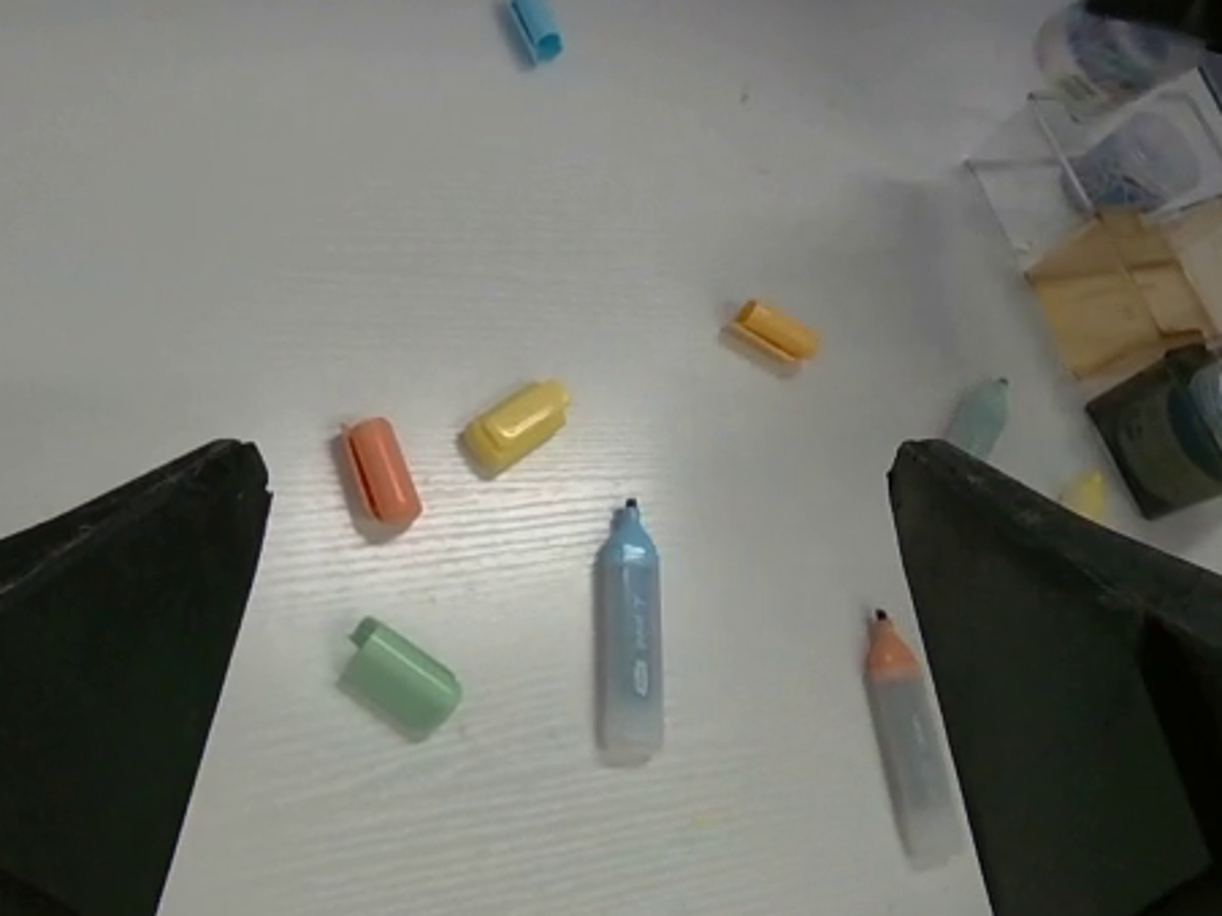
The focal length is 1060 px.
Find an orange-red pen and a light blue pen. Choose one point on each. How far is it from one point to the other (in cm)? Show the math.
Orange-red pen: at (909, 730), depth ≈ 45.3 cm
Light blue pen: at (629, 632), depth ≈ 42.0 cm
Gap in the image plane ≈ 13.1 cm
Depth gap = 45.3 - 42.0 = 3.3 cm
Straight-line distance = sqrt(gap in the image plane^2 + depth gap^2) = sqrt(13.1^2 + 3.3^2) = 13.5 cm
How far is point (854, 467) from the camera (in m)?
0.514
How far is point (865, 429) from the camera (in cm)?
52.7
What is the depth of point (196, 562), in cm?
12.7
